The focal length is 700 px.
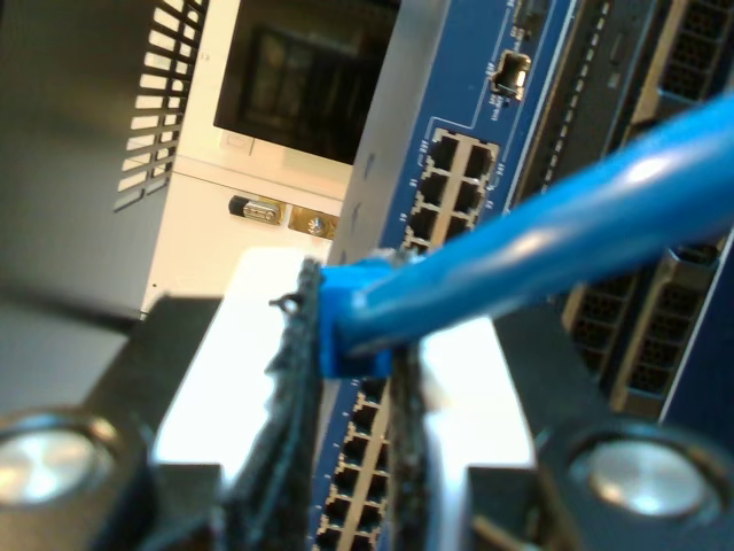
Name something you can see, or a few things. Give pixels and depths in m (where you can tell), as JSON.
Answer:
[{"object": "cable", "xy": [538, 248]}, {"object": "switch", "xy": [458, 172], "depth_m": 0.269}]

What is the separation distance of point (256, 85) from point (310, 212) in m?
0.561

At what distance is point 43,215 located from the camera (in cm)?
34.8

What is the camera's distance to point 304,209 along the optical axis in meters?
2.915

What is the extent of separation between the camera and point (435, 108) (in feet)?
0.862

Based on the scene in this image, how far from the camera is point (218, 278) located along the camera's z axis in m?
2.980

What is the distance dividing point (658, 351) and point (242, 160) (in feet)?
8.755

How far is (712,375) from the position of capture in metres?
0.284

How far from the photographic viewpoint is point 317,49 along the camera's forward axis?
2588 mm

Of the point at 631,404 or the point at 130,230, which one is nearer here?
the point at 631,404

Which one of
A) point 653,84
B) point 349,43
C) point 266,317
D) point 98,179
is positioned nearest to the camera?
point 266,317

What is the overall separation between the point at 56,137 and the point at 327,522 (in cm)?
22.2

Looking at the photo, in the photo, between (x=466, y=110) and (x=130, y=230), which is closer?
(x=466, y=110)

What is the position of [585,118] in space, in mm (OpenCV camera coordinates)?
(78, -58, 262)

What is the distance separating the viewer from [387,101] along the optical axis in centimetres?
36.9

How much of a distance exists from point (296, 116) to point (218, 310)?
8.811 ft

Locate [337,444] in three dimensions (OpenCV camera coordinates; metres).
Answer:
(-0.016, 0.072, 0.294)

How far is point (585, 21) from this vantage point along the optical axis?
259 millimetres
